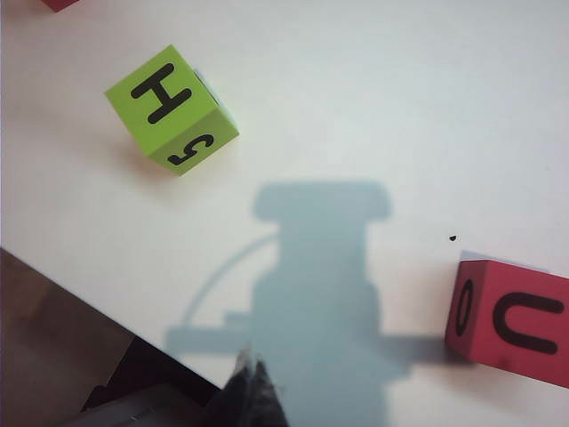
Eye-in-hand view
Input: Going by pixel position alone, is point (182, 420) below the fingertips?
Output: Yes.
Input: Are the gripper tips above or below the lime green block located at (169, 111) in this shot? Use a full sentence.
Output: In the shot, the gripper tips are below the lime green block located at (169, 111).
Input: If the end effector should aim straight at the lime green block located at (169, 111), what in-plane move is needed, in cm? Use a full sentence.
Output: Centering the claw on the lime green block located at (169, 111) means moving it 6.5 centimeters left and 0.8 centimeters up.
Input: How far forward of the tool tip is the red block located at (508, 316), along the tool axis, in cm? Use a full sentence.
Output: Depth-wise, along the approach, the red block located at (508, 316) lies in front of the fingers by 8.2 centimeters.
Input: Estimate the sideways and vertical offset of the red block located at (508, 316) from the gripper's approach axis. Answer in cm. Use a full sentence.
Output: To center the red block located at (508, 316) on the tool axis, the gripper moves 11.4 centimeters right and 6.4 centimeters down.
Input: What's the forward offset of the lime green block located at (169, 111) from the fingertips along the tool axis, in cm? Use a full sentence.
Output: Counting only the direction the gripper points, the lime green block located at (169, 111) is ahead of the jaw tips by 16.9 centimeters.
